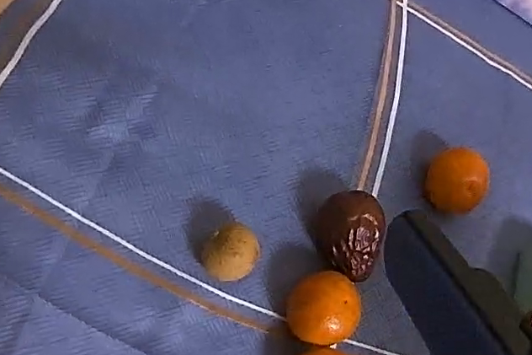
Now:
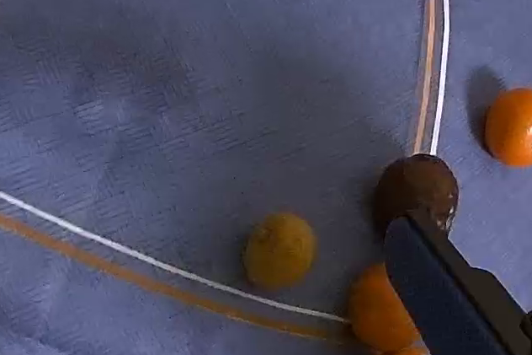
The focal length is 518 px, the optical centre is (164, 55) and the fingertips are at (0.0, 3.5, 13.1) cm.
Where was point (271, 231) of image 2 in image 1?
[224, 233]
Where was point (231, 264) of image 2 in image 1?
[192, 259]
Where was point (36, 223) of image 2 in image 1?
[48, 207]
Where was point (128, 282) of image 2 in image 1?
[110, 261]
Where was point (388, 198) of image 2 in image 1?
[329, 224]
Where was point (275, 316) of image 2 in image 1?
[225, 305]
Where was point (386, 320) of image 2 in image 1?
[314, 315]
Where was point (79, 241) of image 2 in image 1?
[79, 225]
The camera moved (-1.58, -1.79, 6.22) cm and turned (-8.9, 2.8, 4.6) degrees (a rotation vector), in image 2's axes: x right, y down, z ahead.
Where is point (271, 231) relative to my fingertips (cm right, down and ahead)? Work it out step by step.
Same point in image 1: (224, 233)
Lens distortion: significant, but it mostly cancels in the depth
With the camera's turn undone = (224, 233) rotated by (8.9, -2.8, -4.6) degrees = (207, 142)
Parallax in y = 142 - 231 = -89 px
Pixels from centre = 142 - 55 = 87 px
Depth = (focal length * move down - pixels from centre * move ahead) / parallax = (518 * (-1.79) - 87 * 6.22) / (-89) = (-927.22 - 541.14) / (-89) = -1468.36 / (-89) = 16.5 cm
Right of the camera ~ 3.6 cm
Down from the camera ~ 5.9 cm
Offset = (right, down, depth) - fingertips = (3.6, 5.9, 16.5) - (0.0, 3.5, 13.1) = (3.6, 2.4, 3.4) cm
Between the fingers? no
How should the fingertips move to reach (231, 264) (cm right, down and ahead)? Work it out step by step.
Same point in image 1: (192, 259)
Lens distortion: significant, but it mostly cancels in the depth
With the camera's turn undone = (192, 259) rotated by (8.9, -2.8, -4.6) degrees = (178, 169)
Parallax in y = 169 - 264 = -95 px
Pixels from centre = 169 - 55 = 114 px
Depth = (focal length * move down - pixels from centre * move ahead) / parallax = (518 * (-1.79) - 114 * 6.22) / (-95) = (-927.22 - 709.08) / (-95) = -1636.3 / (-95) = 17.2 cm
Right of the camera ~ 2.4 cm
Down from the camera ~ 7.4 cm
Offset = (right, down, depth) - fingertips = (2.4, 7.4, 17.2) - (0.0, 3.5, 13.1) = (2.4, 3.9, 4.1) cm
Between the fingers? no
